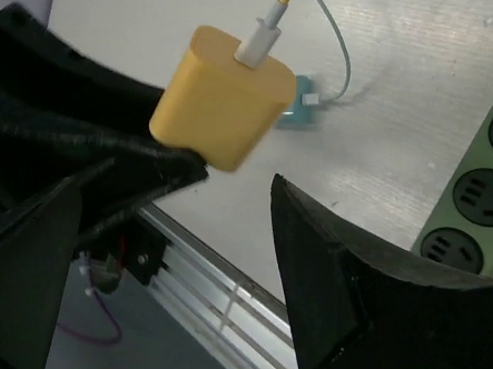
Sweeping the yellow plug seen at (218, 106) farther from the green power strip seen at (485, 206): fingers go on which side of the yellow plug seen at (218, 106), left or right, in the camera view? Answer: right
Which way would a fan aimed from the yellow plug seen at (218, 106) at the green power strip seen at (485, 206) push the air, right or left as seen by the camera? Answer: right
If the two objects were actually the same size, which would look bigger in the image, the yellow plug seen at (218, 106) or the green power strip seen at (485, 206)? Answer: the yellow plug
